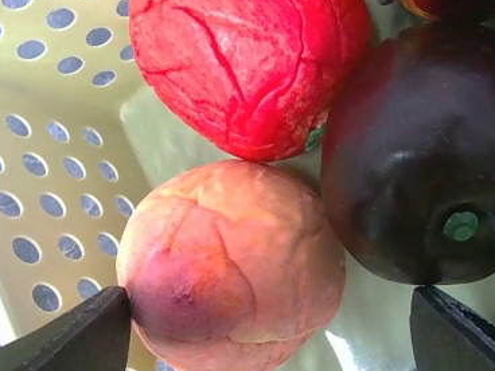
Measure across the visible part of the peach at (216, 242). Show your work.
Physical size ≈ 5.4 cm
Edge pixels: (184, 172), (275, 367)
Size in pixels = √((275 - 184)² + (367 - 172)²) = 215 px
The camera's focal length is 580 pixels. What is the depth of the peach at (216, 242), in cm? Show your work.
Distance = focal length · physical size / size in pixels = 580 · 5.4 / 215 = 14.6 cm
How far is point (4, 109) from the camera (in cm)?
18.1
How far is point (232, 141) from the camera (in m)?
0.147
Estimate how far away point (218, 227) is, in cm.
13.6
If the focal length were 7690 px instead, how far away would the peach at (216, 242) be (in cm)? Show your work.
Distance = focal length · physical size / size in pixels = 7690 · 5.4 / 215 = 193.1 cm
